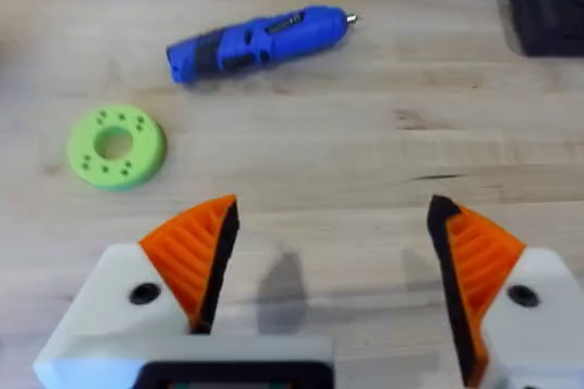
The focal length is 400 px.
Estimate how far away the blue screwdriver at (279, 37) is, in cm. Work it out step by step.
Physical span ≈ 22.1 cm
Opposite edges: (170, 68), (355, 17)
Apparent span = √((355 - 170)² + (68 - 17)²) = 192 px
Depth = focal length · physical span / apparent span = 400 · 22.1 / 192 = 46.0 cm
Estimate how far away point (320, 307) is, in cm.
38.7
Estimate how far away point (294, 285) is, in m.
0.39
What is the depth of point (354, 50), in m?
0.48
